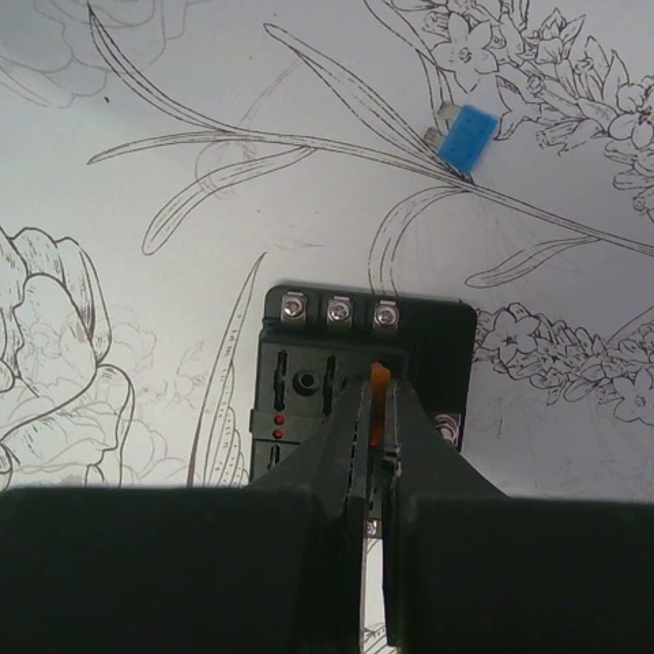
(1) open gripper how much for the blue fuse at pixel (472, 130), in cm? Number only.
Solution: 1.3
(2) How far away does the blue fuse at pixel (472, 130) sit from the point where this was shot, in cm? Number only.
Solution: 17.2
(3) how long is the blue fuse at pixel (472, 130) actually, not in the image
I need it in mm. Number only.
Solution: 19
